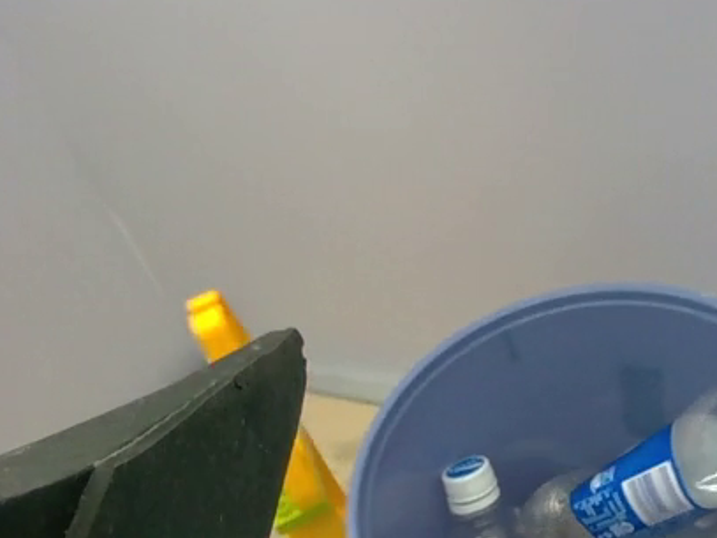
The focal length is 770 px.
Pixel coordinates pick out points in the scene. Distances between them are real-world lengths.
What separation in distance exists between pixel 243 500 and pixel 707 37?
41.2cm

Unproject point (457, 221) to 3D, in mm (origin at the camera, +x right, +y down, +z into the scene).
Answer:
(83, -39, 632)

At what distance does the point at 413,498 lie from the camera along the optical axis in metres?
0.434

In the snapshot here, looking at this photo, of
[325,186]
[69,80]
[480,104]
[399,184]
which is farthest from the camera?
[69,80]

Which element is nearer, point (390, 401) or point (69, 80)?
point (390, 401)

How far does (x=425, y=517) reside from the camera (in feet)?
1.444

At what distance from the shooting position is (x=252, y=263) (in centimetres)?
82.7

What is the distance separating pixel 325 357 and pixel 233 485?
2.493ft

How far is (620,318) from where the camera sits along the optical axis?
0.441 m

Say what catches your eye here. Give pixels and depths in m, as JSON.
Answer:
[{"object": "white-capped bottle", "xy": [474, 503], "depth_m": 0.448}]

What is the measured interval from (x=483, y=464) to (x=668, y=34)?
0.283 m

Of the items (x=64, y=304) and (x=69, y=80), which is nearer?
(x=69, y=80)

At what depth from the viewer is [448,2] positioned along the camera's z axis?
506mm

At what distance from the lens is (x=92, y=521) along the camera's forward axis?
0.265 ft

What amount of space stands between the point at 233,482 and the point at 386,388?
2.386 feet

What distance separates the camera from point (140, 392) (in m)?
0.941

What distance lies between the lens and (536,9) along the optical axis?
0.472m

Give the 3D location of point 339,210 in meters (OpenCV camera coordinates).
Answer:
(-0.014, -0.052, 0.700)
